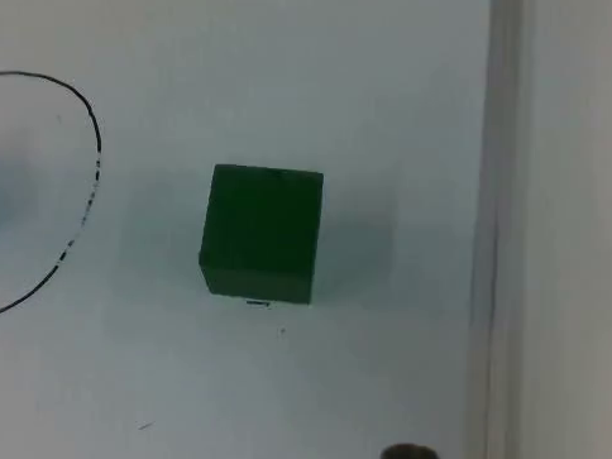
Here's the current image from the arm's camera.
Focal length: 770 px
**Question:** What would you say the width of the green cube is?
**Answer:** 4.8 centimeters

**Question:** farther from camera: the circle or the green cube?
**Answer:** The circle

